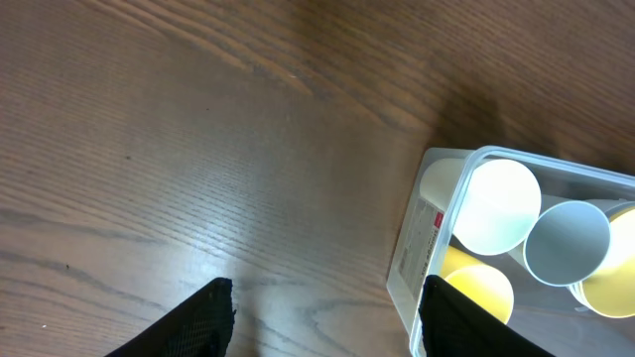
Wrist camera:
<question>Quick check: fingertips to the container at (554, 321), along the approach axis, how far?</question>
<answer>About 0.209m, forward only.</answer>
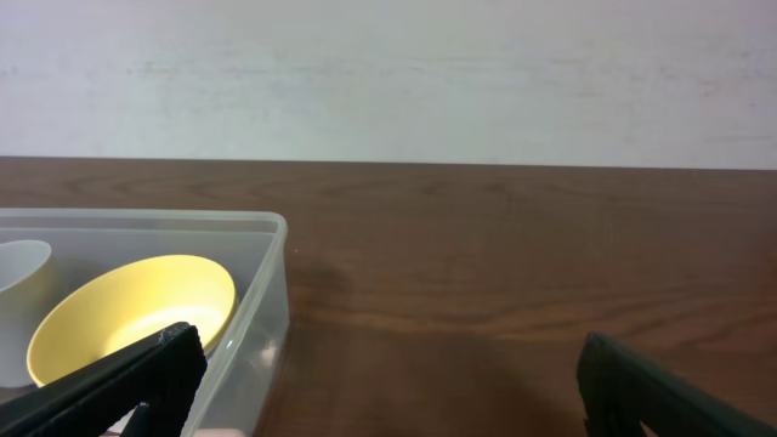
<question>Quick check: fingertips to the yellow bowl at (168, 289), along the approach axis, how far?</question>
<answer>About 0.172m, forward only.</answer>
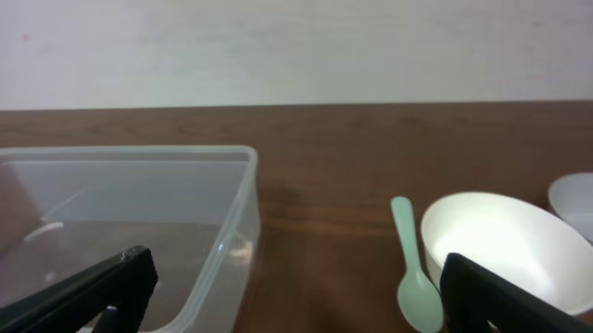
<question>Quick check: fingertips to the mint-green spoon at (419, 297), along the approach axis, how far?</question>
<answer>About 0.104m, forward only.</answer>
